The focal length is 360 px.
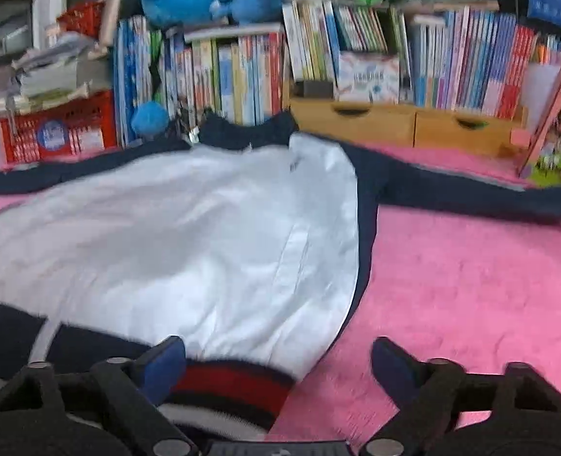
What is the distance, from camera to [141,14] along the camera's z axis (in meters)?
0.673

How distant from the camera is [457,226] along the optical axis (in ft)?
1.131

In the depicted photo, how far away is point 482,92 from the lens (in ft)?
2.045

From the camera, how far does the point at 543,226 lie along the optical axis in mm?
351

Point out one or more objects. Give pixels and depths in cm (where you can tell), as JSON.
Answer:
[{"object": "pink blanket", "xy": [491, 291], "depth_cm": 24.0}, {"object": "jacket", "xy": [156, 238]}, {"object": "books", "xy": [233, 78], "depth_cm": 70.3}]

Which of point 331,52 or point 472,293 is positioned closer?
point 472,293

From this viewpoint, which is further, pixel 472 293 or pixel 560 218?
pixel 560 218

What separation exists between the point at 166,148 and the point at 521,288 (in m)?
0.566

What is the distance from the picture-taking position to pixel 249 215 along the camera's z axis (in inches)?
12.83

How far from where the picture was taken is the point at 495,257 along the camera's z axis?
285mm

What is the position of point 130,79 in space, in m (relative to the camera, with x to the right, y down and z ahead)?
(-0.312, -0.317, 0.676)

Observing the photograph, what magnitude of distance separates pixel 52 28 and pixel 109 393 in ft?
2.861

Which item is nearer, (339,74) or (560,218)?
(560,218)

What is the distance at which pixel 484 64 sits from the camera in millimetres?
599

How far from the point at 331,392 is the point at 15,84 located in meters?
0.960

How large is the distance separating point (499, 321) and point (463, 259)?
8.4 cm

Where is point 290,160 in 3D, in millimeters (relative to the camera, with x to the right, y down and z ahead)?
(14, -96, 507)

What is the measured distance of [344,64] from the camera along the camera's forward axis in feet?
2.066
